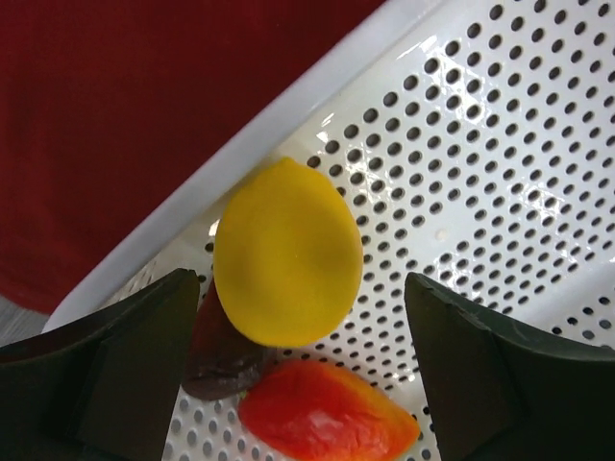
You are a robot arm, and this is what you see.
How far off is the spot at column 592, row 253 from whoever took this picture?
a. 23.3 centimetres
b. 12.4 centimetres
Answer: a
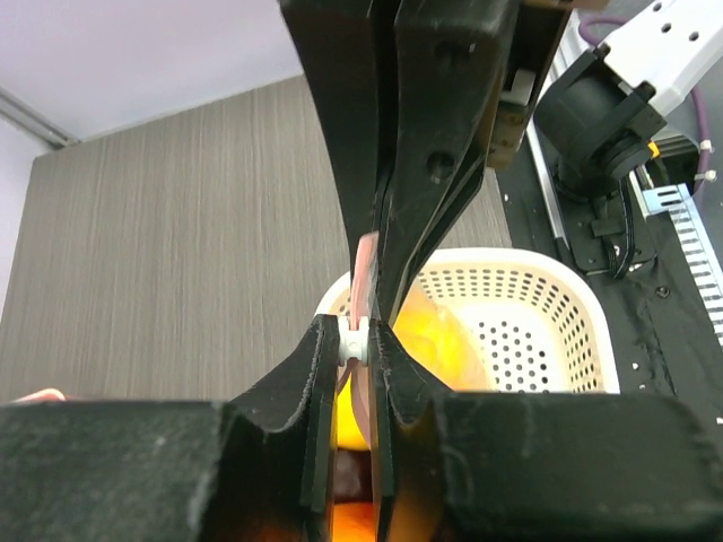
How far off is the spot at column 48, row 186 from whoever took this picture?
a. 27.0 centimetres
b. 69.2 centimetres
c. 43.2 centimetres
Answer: b
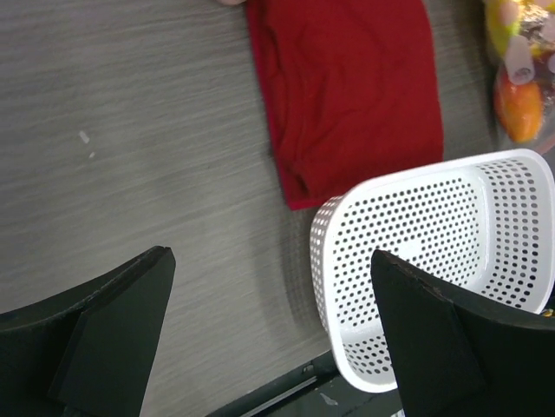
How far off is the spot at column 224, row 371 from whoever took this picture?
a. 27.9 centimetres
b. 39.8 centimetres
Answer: b
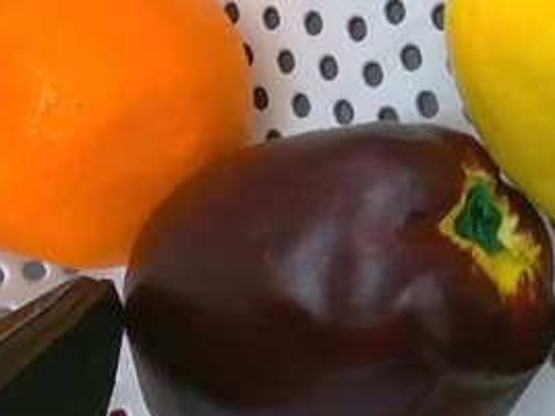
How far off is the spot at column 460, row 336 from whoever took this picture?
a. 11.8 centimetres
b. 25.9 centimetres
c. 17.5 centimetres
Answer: a
